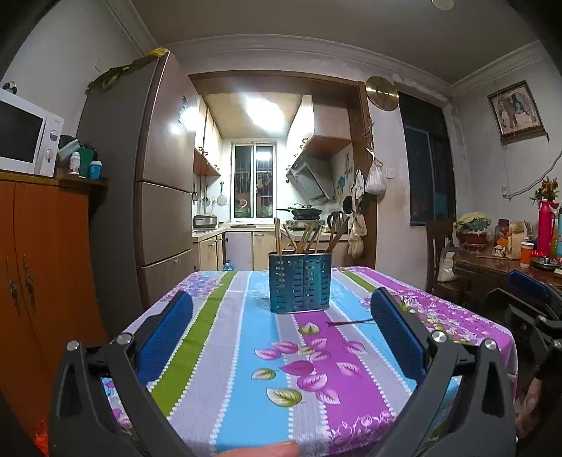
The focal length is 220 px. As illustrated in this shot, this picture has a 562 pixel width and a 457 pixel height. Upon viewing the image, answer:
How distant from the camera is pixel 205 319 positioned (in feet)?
1.344

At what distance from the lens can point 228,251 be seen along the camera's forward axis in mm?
3035

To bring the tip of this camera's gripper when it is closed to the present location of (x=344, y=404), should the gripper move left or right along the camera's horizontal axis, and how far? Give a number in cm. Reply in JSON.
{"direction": "right", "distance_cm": 7.0}

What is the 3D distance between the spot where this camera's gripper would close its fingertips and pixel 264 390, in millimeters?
178

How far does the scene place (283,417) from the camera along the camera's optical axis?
0.169m

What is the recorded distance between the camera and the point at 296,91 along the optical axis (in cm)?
148.9

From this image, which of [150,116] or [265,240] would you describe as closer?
[150,116]

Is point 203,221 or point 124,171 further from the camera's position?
point 203,221

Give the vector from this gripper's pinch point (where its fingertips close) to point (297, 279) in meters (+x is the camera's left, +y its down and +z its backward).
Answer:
(-0.033, 0.059, -0.319)

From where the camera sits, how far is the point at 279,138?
10.891ft

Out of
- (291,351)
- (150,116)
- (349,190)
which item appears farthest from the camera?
(349,190)

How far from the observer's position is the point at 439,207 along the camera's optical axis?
159.2cm

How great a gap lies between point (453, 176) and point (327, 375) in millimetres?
2285

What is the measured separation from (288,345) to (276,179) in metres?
3.437

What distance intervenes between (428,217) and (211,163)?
2581 mm

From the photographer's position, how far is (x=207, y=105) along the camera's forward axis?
6.827 feet

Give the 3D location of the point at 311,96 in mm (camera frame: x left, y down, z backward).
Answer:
(-252, -1198, -1608)

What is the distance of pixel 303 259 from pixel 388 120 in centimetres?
155.6

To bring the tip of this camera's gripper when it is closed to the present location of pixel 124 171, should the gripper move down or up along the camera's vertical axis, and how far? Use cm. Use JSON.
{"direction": "up", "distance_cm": 29.5}

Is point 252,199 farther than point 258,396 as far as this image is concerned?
Yes

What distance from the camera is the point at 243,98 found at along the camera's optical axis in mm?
2015

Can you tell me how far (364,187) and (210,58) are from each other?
1.532 meters

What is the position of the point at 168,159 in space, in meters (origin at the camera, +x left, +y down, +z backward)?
(0.538, -0.356, -0.884)

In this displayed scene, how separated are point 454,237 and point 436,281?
46.7 cm

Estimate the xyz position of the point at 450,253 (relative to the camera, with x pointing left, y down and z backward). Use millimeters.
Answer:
(-1345, 149, -1348)

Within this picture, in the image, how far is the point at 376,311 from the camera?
103 millimetres

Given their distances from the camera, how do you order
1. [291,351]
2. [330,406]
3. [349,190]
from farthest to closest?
[349,190]
[291,351]
[330,406]
